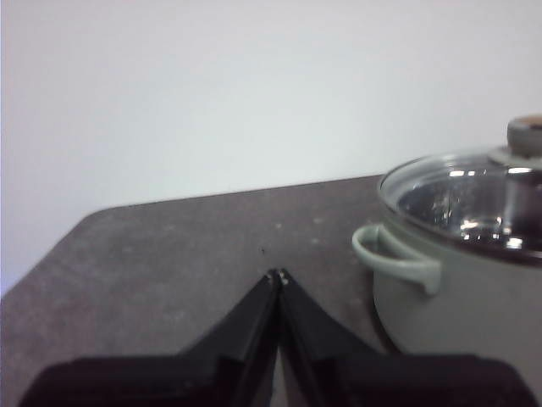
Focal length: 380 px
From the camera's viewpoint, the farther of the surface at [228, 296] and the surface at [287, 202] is the surface at [287, 202].
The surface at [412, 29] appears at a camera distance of 0.736 meters.
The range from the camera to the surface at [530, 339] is 0.222 meters.
